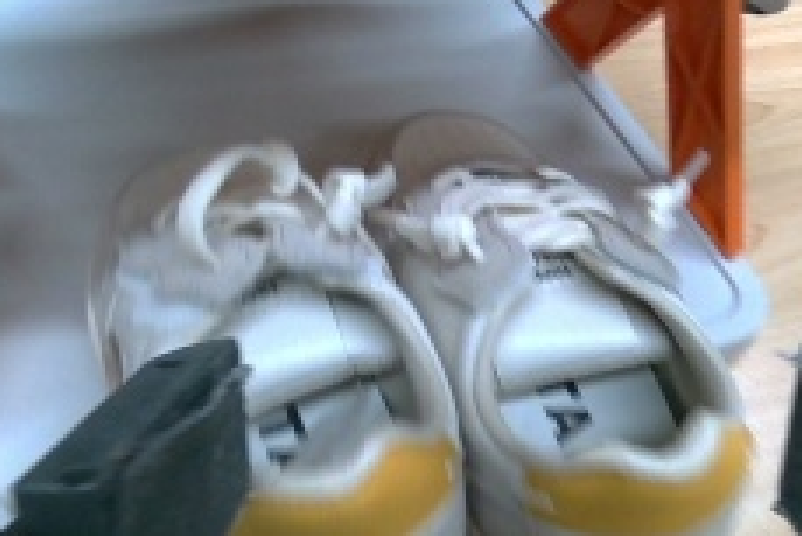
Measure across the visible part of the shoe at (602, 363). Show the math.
Real size ~ 5.5 cm
Opposite edges: (455, 399), (704, 339)
Size in the image = sqrt((704 - 455)**2 + (399 - 339)**2) = 256 px
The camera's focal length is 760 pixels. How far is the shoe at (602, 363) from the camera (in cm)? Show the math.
Distance = focal length * real size / size in the image = 760 * 5.5 / 256 = 16.3 cm
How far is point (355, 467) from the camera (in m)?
0.118
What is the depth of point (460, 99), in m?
0.292
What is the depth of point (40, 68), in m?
0.282
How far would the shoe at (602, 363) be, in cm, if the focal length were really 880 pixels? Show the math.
Distance = focal length * real size / size in the image = 880 * 5.5 / 256 = 18.9 cm
